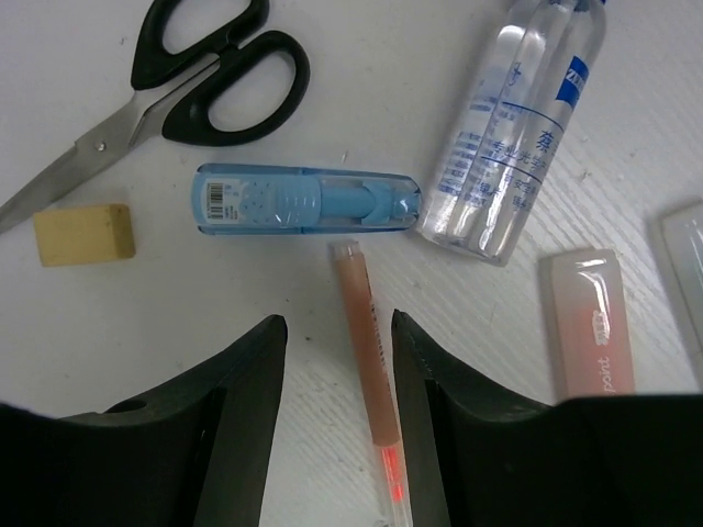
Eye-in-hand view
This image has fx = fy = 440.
Which of pixel (169,253) and pixel (472,175) is at the front, depth-wise? Answer: That would be pixel (472,175).
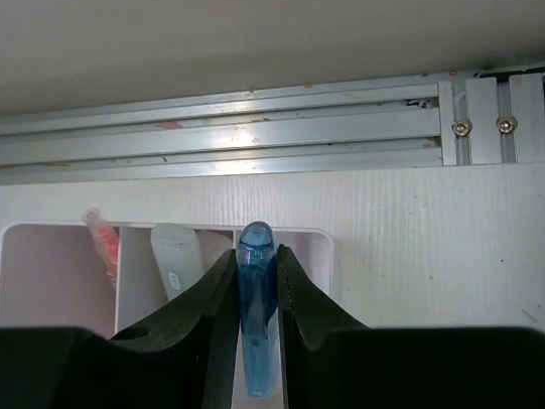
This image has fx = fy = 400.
Which of pixel (384,14) and pixel (210,168) is at the front, depth-wise? Answer: That would be pixel (384,14).
